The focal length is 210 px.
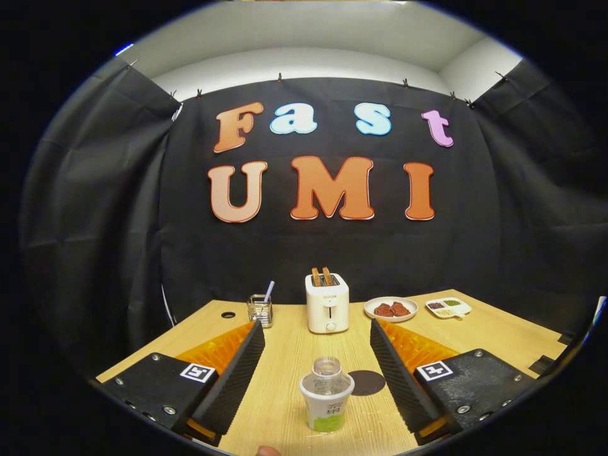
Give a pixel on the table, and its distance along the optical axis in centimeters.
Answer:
(293, 354), 40.7 centimeters

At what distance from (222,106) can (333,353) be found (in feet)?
4.32

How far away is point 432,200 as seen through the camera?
2.659 feet

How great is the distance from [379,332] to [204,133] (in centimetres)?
115.7

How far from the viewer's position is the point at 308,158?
0.84 metres

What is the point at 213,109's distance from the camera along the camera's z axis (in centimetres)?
89.3

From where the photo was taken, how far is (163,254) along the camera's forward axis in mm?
826

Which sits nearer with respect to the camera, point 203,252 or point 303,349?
point 303,349

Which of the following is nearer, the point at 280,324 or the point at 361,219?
the point at 280,324

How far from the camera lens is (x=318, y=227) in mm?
827

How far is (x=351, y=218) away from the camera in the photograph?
32.25 inches

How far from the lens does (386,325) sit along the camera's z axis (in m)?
0.12

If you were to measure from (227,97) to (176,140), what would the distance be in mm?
394

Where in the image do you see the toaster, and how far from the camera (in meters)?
(327,303), 0.504 meters

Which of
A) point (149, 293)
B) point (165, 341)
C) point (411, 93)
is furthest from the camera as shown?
point (411, 93)

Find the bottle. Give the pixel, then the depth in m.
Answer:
[327, 388], 0.137 m

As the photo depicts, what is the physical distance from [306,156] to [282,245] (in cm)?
43.9

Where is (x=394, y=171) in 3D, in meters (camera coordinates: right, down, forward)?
(0.391, -0.290, 0.821)

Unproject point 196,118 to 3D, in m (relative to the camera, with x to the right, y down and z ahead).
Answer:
(-0.613, -0.706, 0.896)

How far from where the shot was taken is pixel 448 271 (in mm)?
796
